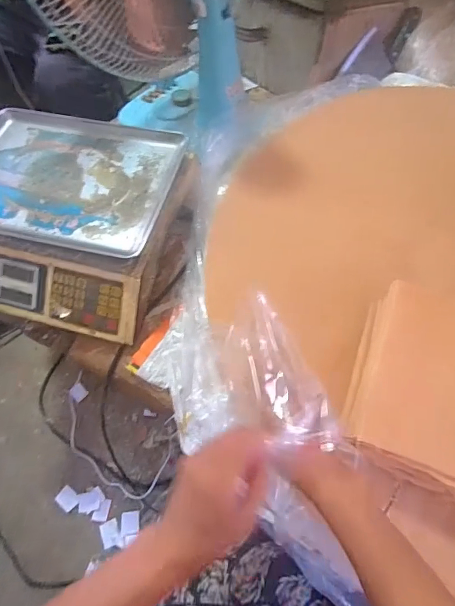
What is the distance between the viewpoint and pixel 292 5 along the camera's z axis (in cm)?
73.6

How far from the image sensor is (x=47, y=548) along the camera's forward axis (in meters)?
0.882

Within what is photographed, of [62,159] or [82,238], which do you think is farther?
[62,159]

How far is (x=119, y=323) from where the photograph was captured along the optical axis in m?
0.564

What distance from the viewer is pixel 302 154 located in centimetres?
69.2

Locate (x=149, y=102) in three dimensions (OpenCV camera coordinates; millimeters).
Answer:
(-155, -404, 782)

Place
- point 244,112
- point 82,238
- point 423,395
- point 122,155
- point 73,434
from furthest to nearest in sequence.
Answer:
point 73,434
point 244,112
point 122,155
point 82,238
point 423,395

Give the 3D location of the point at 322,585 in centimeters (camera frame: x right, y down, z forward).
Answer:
(10.8, 31.5, 48.4)

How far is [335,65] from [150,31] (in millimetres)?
361

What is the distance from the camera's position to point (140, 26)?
646 millimetres

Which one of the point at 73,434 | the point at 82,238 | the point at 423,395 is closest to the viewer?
the point at 423,395

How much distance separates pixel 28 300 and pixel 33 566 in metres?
0.602

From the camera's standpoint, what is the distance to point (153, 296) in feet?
2.024

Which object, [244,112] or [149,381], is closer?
[149,381]

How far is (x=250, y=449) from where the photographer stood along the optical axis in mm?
346

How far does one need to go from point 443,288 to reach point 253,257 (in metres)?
0.290

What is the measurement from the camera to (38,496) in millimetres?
918

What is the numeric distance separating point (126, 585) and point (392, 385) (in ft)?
1.108

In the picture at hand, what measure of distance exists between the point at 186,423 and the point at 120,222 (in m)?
0.282

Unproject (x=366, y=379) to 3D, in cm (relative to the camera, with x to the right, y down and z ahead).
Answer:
(16.9, 8.9, 49.8)

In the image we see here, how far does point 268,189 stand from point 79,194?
298 millimetres

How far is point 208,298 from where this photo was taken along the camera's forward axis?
1.886 feet

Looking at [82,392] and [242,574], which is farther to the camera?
[82,392]
